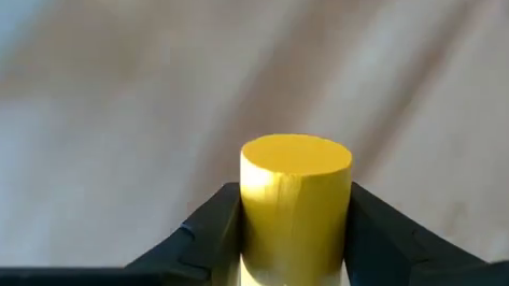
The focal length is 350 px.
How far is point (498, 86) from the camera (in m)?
0.198
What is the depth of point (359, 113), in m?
0.200
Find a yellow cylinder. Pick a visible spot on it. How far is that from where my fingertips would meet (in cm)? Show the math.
Where the fingertips would meet: pixel (291, 201), depth ~ 11.0 cm
Yellow cylinder: pixel (294, 218), depth ~ 8.2 cm
Ahead = object depth - fingertip depth = 8.2 - 11.0 = -2.8 cm
Right of the fingertips ~ -0.2 cm
Down from the fingertips ~ -0.1 cm
Total distance = sqrt(ahead**2 + right**2 + down**2) = sqrt((-2.8)**2 + (-0.2)**2 + (-0.1)**2) = 2.8 cm
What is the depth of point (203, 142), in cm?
20.2
